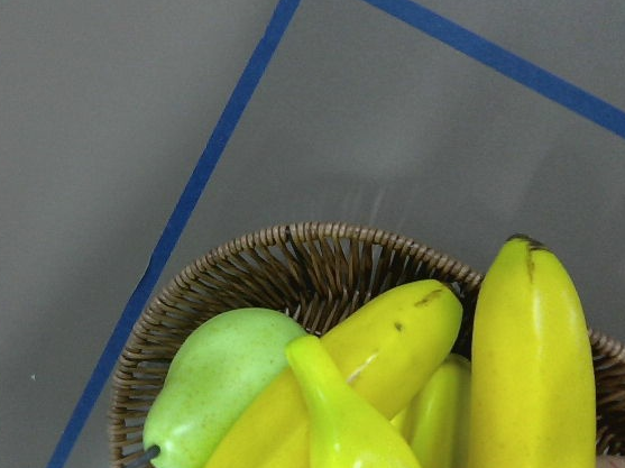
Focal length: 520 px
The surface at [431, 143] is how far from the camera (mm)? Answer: 259 millimeters
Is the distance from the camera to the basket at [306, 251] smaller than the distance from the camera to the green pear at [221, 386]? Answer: No
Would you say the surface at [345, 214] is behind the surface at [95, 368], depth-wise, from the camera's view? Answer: No
